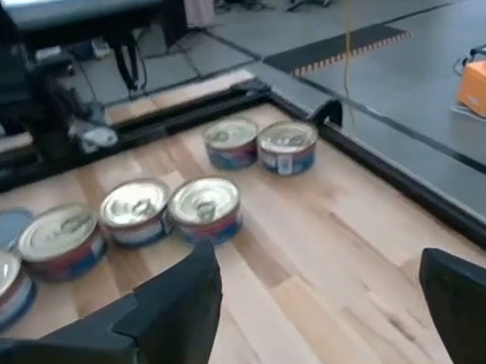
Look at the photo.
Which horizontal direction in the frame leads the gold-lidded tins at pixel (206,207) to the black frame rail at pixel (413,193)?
right

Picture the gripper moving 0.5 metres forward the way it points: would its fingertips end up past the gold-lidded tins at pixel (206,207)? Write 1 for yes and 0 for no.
1

